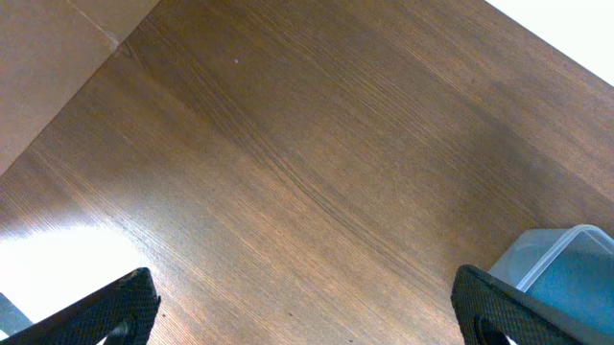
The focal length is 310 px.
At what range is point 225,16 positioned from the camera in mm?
497

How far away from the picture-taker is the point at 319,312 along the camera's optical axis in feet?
1.423

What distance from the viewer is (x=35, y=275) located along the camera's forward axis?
451 mm

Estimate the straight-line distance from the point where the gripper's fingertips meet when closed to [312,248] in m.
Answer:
0.358

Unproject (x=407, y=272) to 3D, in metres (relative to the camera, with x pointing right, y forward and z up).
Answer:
(0.139, 0.437, -0.140)

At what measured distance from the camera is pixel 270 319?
0.434 m

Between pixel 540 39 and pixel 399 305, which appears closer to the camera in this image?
pixel 399 305

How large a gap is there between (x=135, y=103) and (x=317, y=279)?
0.384 meters

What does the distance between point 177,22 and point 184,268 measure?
0.385 m

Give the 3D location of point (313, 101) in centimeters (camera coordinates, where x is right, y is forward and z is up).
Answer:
(0.7, 47.5, 11.0)

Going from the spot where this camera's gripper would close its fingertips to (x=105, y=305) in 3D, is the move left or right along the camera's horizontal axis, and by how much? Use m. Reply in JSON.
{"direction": "left", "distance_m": 0.046}

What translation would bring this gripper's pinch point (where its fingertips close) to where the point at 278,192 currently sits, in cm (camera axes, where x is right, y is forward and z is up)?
(-4.3, 36.2, 0.6)

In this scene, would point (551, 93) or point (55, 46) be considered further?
point (551, 93)

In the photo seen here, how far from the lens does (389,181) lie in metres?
0.455

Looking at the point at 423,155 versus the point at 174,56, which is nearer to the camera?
the point at 423,155

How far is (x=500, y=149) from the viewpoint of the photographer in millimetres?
456

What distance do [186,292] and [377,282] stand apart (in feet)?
0.890

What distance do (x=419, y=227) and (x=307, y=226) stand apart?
0.527ft

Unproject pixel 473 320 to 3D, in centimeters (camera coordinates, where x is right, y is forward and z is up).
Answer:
(4.5, 8.5, -4.1)

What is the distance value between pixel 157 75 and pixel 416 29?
1.355 ft

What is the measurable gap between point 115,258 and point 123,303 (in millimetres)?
450

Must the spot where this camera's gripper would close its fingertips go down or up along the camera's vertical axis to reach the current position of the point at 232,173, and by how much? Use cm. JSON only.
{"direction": "up", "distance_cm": 3.3}

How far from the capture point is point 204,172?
464 millimetres

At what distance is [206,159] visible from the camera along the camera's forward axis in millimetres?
467

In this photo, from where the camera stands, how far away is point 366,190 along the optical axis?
0.454 meters
